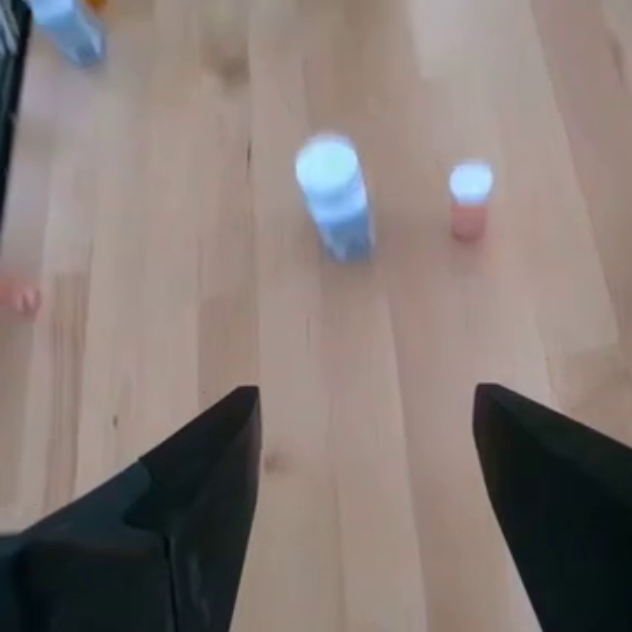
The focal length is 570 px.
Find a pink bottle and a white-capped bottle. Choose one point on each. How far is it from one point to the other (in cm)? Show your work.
Pink bottle: pixel (471, 176), depth ~ 34.6 cm
White-capped bottle: pixel (327, 165), depth ~ 34.6 cm
Offset in the image plane ~ 8.8 cm
Depth offset = 34.6 - 34.6 = 0.0 cm
Straight-line distance = sqrt(offset in the image plane**2 + depth offset**2) = sqrt(8.8**2 + 0.0**2) = 8.8 cm
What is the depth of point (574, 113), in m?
0.414
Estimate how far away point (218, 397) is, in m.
0.400
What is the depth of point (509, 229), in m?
0.395
